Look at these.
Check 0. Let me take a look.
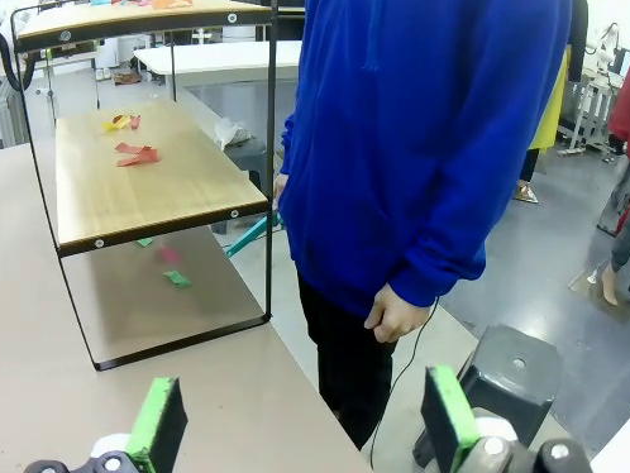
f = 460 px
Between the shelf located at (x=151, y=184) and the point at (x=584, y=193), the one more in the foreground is the shelf located at (x=151, y=184).
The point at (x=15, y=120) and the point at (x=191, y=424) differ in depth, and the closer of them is the point at (x=191, y=424).
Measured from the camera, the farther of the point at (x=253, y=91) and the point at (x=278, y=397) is the point at (x=253, y=91).
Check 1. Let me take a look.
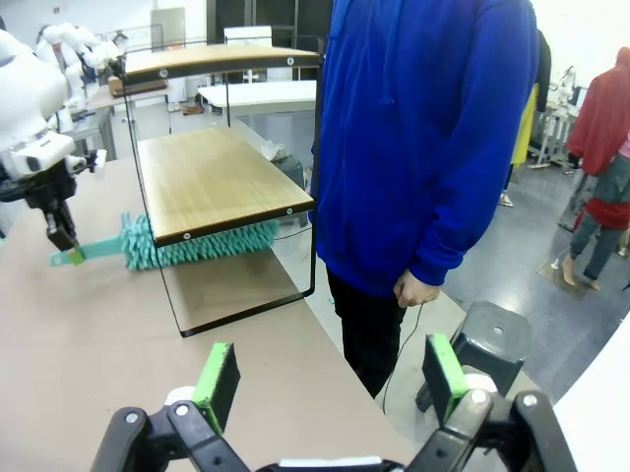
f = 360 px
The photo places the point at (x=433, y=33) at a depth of 0.40 m.
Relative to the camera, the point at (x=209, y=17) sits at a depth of 5.10 m.
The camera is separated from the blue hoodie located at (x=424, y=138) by 0.49 m.
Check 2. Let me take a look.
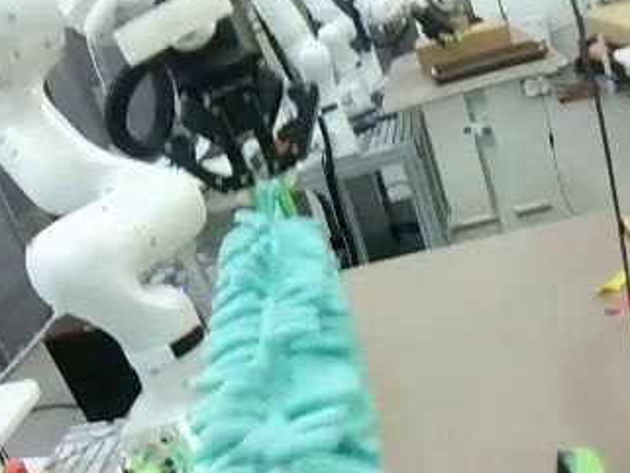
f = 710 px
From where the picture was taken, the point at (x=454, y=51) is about 2.29 m away.
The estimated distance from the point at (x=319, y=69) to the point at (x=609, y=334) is 1.57 m.
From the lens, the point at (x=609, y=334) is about 0.69 m away.
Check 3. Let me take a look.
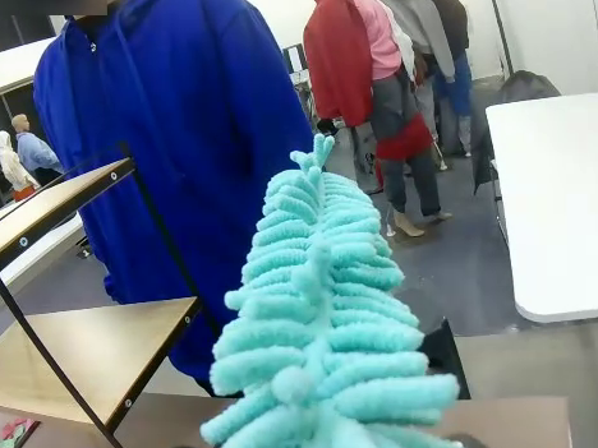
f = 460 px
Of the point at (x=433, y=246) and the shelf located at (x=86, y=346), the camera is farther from the point at (x=433, y=246).
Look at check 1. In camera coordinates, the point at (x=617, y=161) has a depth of 1.37 m.
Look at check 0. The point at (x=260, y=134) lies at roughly 2.43 m from the camera.
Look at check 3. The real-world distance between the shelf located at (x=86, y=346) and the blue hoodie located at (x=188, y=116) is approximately 0.33 m.
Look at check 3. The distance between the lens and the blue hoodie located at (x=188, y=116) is 0.60 m.
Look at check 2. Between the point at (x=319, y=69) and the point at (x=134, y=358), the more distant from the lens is the point at (x=319, y=69).
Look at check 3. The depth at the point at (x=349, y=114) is 2.18 m.
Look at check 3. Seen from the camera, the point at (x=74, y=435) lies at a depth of 0.60 m.
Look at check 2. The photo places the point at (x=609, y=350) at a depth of 0.67 m.
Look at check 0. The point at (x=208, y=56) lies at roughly 1.91 m from the camera.
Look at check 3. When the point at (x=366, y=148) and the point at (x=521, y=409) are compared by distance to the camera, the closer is the point at (x=521, y=409).
